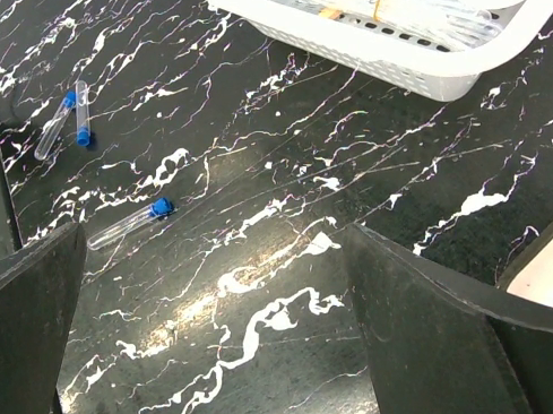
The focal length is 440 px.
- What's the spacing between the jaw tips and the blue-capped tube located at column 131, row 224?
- 26.1 centimetres.
